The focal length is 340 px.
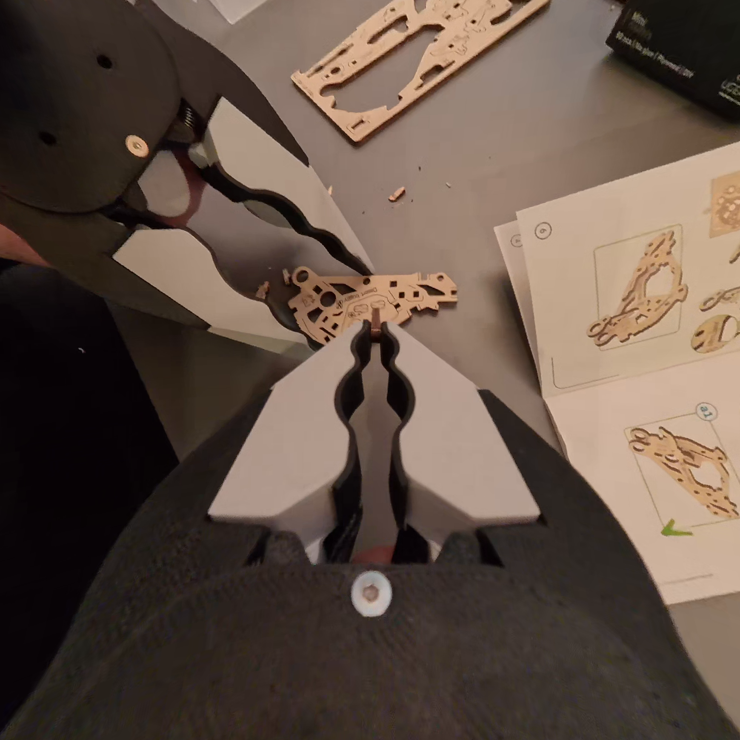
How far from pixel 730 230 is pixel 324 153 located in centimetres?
22.1

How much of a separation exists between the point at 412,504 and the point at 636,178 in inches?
5.79

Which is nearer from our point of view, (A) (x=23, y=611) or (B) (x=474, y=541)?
(B) (x=474, y=541)

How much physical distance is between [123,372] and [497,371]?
0.746 ft

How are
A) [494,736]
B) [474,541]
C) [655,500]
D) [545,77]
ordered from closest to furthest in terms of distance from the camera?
1. [494,736]
2. [474,541]
3. [655,500]
4. [545,77]

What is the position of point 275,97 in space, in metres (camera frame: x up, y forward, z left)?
(0.206, 0.252, 0.071)

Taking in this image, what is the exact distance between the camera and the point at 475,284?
0.611ft

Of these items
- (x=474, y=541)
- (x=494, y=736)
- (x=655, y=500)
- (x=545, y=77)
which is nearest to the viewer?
(x=494, y=736)

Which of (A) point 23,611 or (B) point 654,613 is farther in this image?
(A) point 23,611

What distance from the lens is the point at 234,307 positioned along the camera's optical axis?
14.9 cm

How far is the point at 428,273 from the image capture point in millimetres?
194

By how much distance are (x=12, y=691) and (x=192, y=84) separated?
0.249m

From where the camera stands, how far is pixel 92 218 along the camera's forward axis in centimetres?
11.7

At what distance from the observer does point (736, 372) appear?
0.149 m

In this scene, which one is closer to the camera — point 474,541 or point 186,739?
point 186,739

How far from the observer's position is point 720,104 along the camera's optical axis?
171 millimetres

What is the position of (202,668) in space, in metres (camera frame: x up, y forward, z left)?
(-0.037, 0.044, 0.021)

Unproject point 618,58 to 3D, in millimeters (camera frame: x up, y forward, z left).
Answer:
(192, 200, -153)

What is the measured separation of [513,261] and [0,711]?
11.11 inches

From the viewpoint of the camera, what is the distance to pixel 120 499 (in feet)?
0.656

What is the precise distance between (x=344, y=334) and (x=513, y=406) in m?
0.098

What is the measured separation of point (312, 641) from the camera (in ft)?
0.152

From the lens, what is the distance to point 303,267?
205 millimetres
